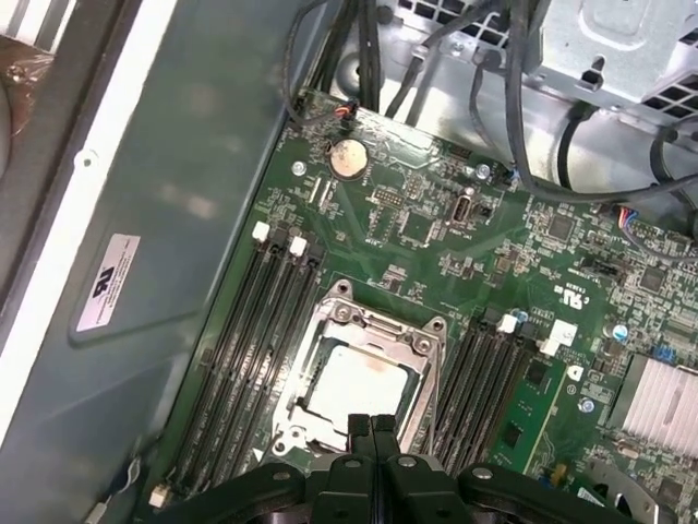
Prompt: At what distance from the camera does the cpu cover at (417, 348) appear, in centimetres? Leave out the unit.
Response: 23.0

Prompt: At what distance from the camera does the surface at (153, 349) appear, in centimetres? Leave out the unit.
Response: 18.5

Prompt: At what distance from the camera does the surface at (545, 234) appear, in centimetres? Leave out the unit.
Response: 23.7

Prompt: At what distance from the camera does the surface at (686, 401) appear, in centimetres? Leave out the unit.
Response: 22.7

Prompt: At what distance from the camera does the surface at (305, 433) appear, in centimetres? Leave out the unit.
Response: 23.3

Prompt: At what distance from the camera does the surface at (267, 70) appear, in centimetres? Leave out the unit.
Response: 18.6

